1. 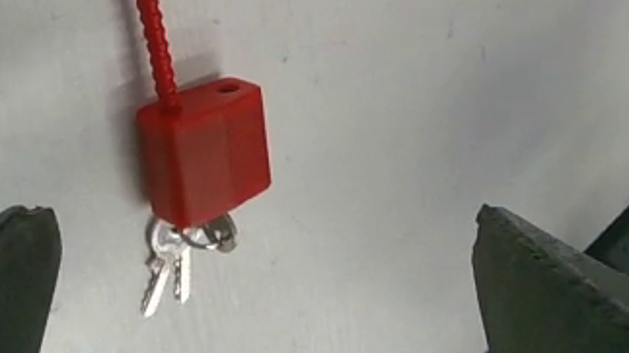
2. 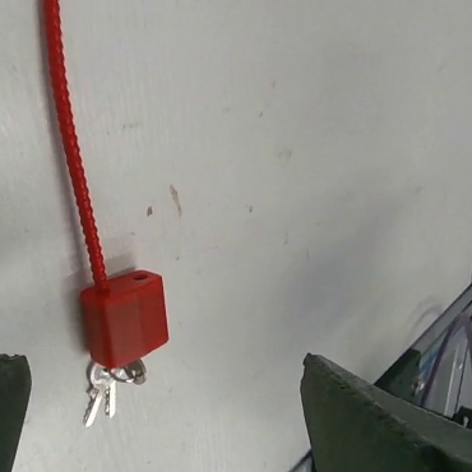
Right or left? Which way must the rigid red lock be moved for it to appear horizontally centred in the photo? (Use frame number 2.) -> Right
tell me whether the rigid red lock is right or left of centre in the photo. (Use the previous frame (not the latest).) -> Left
